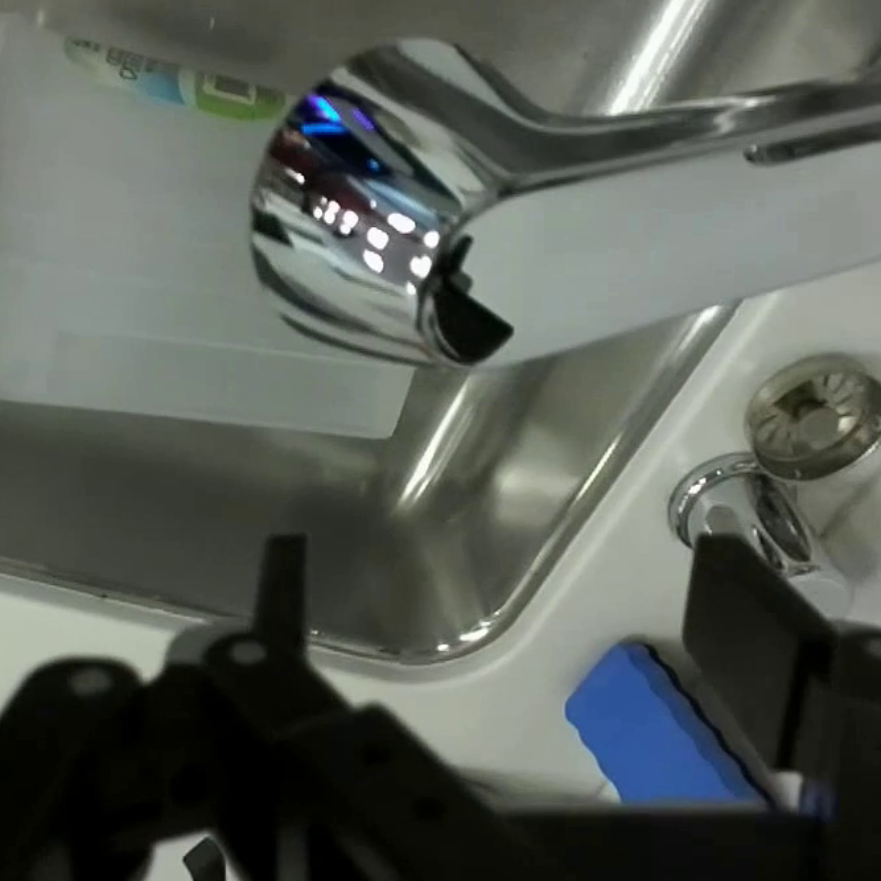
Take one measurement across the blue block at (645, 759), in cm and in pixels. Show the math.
Real size ≈ 5.9 cm
Edge pixels: (612, 787), (702, 713)
Size in the image = √((702 - 612)² + (787 - 713)²) = 117 px
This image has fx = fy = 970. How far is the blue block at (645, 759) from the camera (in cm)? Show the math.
Depth = focal length · real size / size in the image = 970 · 5.9 / 117 = 48.9 cm
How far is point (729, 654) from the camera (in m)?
0.15
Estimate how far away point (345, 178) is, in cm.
15.7
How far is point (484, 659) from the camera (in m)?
0.50
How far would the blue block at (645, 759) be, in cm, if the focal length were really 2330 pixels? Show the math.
Depth = focal length · real size / size in the image = 2330 · 5.9 / 117 = 117.5 cm
